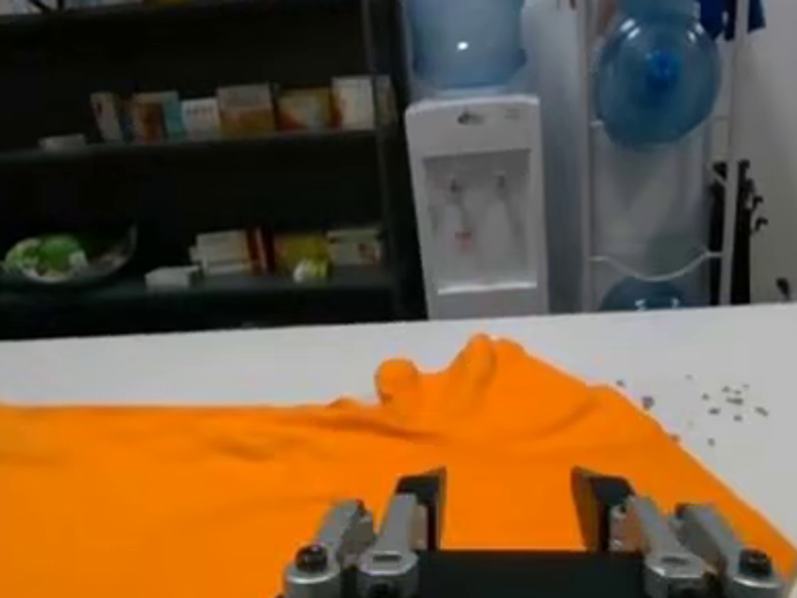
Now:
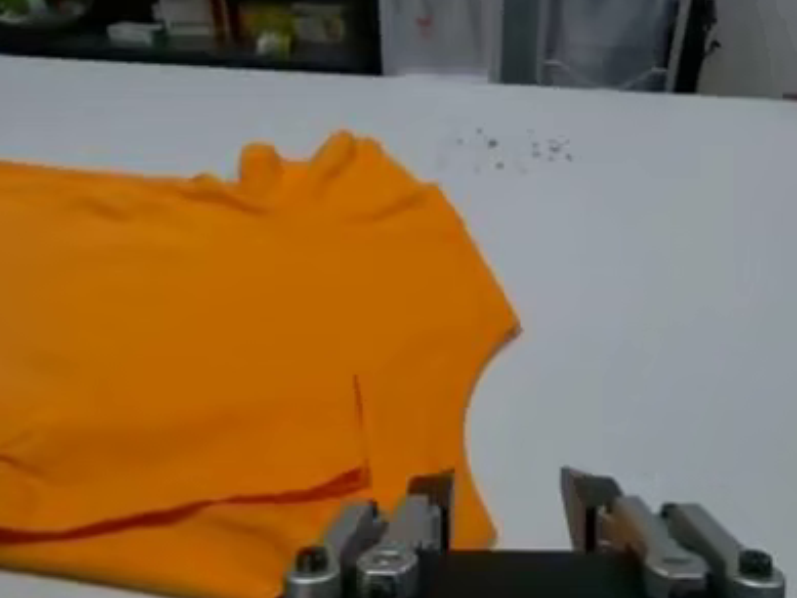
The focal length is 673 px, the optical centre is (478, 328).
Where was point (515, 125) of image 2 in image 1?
[663, 370]
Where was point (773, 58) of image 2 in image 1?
out of view
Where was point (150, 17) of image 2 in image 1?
[187, 260]
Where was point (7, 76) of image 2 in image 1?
[17, 369]
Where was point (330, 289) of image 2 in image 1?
out of view
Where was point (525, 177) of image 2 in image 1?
[720, 455]
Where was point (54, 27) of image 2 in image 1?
[93, 280]
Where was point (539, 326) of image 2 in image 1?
out of view
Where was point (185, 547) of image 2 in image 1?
out of view
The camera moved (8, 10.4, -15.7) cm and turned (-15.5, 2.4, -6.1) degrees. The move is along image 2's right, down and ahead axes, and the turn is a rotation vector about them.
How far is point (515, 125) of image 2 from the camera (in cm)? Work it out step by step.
Match in image 1: (663, 370)
Lens distortion: small
With the camera's turn undone = (663, 370) rotated by (15.5, -2.4, 6.1) degrees = (640, 205)
Disparity in x = 640 - 515 = 125 px
Pixels from centre = 640 - 478 = 162 px
Depth = (focal length · move right - pixels from centre · move ahead) / disparity = (673 · 8 - 162 · (-15.7)) / 125 = (5384 - (-2543.4)) / 125 = 7927.4 / 125 = 63.4 cm
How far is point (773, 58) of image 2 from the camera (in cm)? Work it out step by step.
Match in image 1: out of view, so can't triangulate
Depth ≈ 195.5 cm
